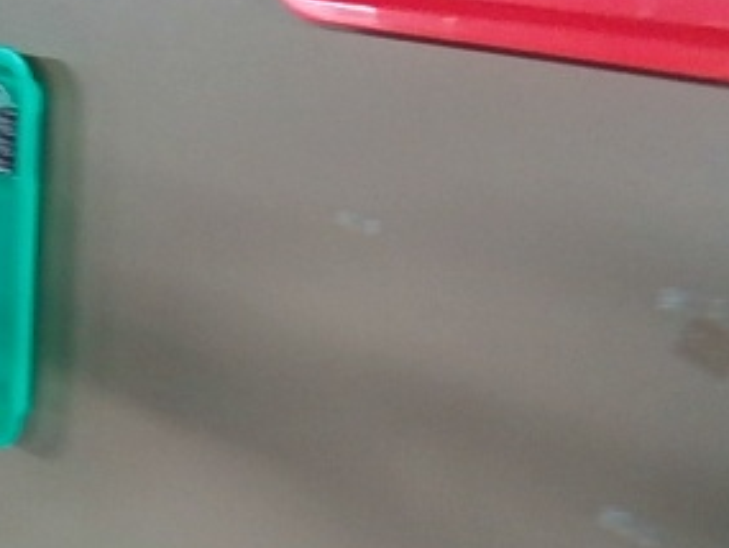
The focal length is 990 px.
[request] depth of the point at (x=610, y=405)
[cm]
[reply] 56.0 centimetres
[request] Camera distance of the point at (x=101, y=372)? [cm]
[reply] 77.9 centimetres
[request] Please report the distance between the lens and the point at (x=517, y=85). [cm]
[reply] 57.1 centimetres
